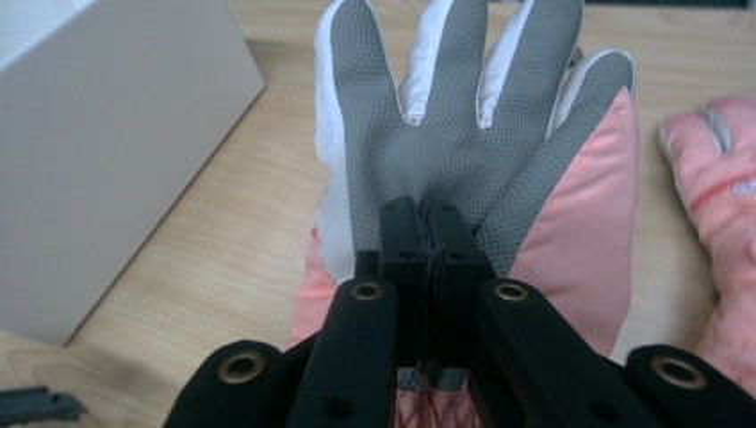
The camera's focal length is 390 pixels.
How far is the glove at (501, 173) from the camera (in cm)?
11.8
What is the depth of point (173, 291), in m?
0.276
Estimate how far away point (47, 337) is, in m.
0.251
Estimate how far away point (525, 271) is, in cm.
11.4
